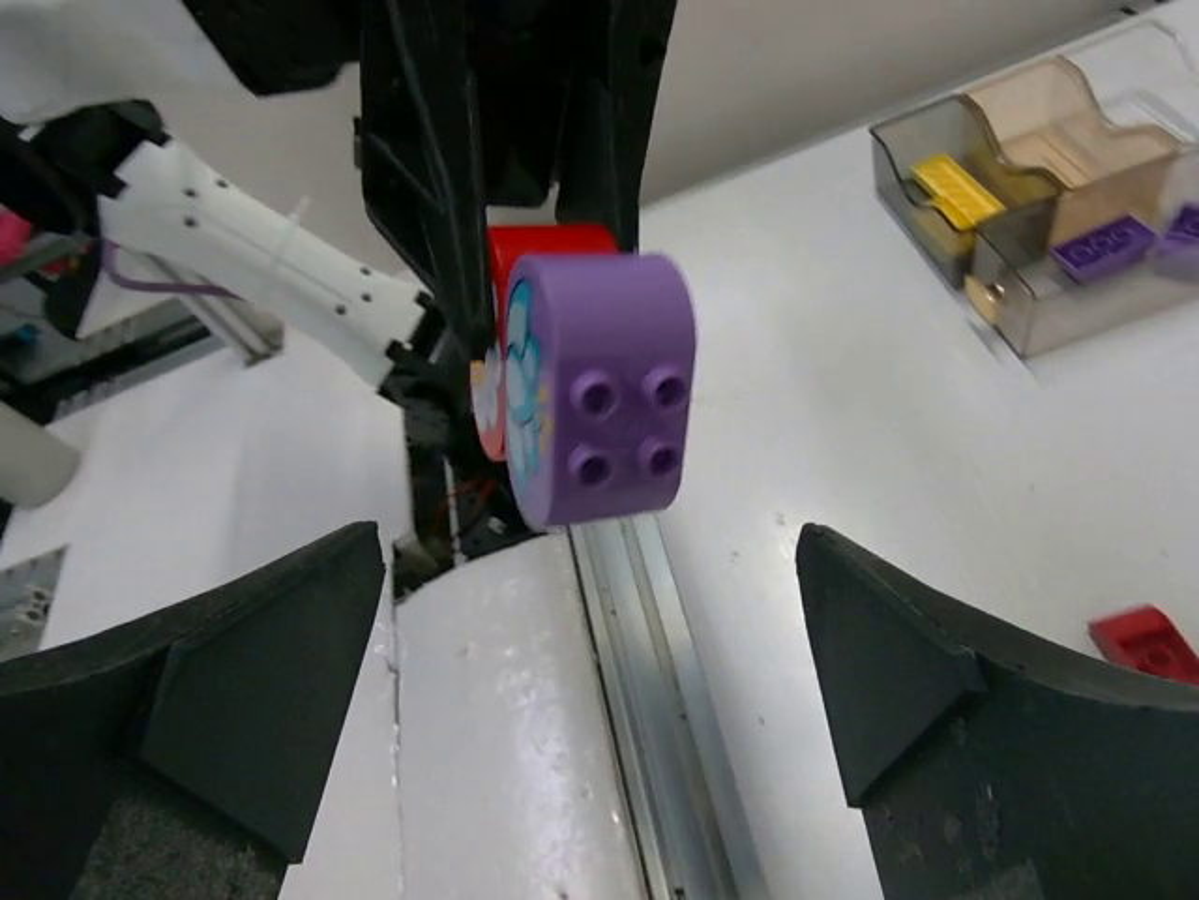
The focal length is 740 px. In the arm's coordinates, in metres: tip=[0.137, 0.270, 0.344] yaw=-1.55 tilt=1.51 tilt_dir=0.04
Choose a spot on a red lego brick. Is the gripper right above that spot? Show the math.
Red lego brick: pixel (1138, 638)
Spot straight below the gripper: (786, 824)
Offset right in the picture: about 0.197 m
Offset up in the picture: about 0.076 m
Picture right, in the arm's axes = (cos(yaw), sin(yaw)) = (cos(-1.55), sin(-1.55)) = (0.021, -1.000)
Picture up, in the arm's axes = (-sin(yaw), cos(yaw)) = (1.000, 0.021)
Move = offset right * picture right + offset up * picture up = 0.197 * (0.021, -1.000) + 0.076 * (1.000, 0.021) = (0.080, -0.195) m
New position = tip + move = (0.137, 0.270) + (0.080, -0.195) = (0.217, 0.075) m
Length of the move = sqrt(0.080^2 + (-0.195)^2) = 0.211 m
Lined up (within 0.02 m)? 0.211 >= 0.02, so no
